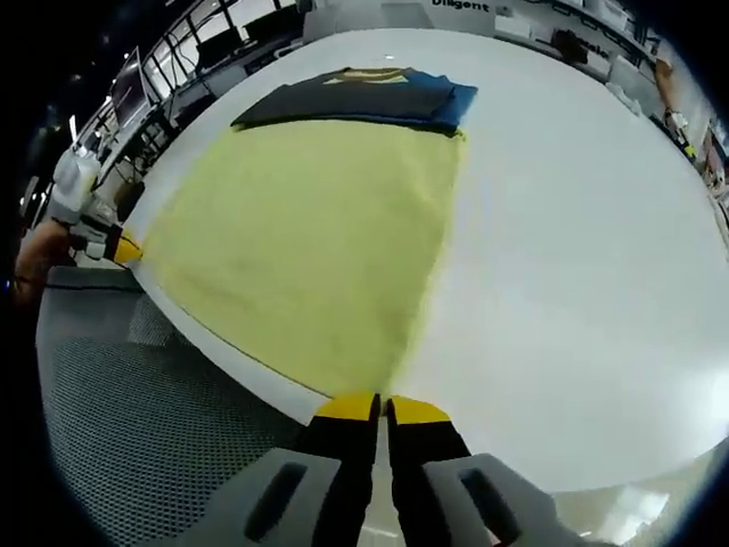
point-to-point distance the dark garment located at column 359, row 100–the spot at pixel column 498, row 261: 0.252 m.
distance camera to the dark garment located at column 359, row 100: 0.235 m.
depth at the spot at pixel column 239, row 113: 0.314 m.
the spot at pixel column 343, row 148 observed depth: 0.203 m.
